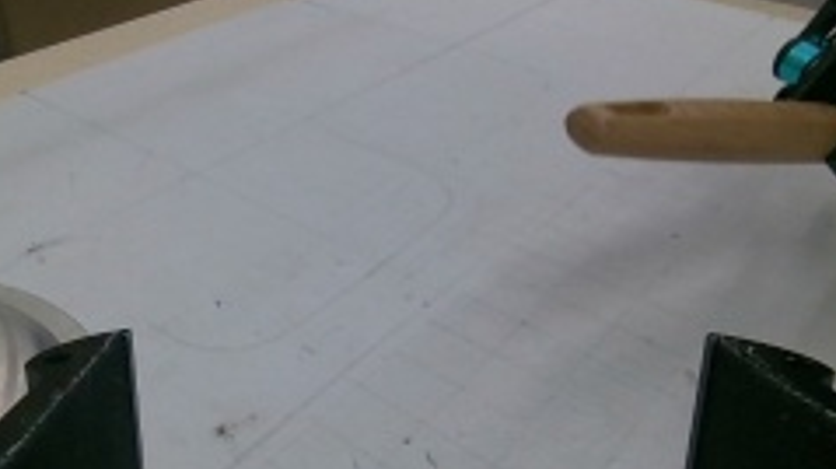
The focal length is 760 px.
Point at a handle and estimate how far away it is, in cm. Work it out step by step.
Pixel: (704, 131)
Edge pixels: (711, 99), (711, 159)
Apparent size = 159 - 99 = 60 px
Actual size ≈ 1.8 cm
Depth = focal length × actual size / apparent size = 760 × 1.8 / 60 = 22.8 cm
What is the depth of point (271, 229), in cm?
29.7
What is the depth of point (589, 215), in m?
0.31
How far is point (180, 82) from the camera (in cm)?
40.5
